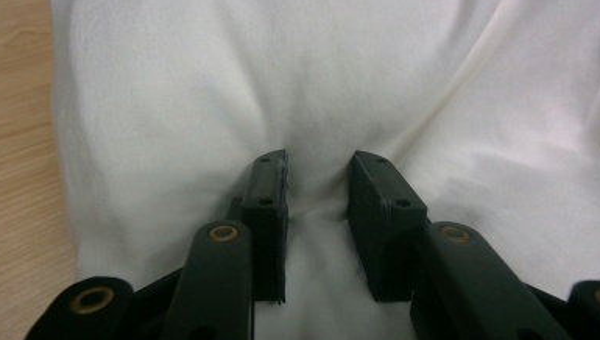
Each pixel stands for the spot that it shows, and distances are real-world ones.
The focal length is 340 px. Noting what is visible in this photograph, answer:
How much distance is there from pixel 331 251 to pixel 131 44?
7.6 cm

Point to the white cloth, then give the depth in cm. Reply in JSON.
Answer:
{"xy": [348, 85], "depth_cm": 9.4}

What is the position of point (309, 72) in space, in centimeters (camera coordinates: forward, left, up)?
(9.1, -0.2, 2.6)

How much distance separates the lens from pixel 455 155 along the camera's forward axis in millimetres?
121

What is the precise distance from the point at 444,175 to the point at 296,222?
0.055 meters

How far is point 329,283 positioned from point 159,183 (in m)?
0.053

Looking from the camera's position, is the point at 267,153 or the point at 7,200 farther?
the point at 7,200

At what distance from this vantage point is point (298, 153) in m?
0.098

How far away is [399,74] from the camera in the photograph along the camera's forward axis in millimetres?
97

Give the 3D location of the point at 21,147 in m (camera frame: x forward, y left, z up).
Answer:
(0.142, 0.121, 0.010)

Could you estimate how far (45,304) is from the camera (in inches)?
4.48

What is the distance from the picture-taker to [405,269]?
0.078m

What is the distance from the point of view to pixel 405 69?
97 mm

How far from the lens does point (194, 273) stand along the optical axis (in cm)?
6.0

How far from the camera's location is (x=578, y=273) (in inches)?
4.03

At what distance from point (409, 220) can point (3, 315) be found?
0.135 meters

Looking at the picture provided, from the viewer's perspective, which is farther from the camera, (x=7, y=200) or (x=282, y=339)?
(x=7, y=200)
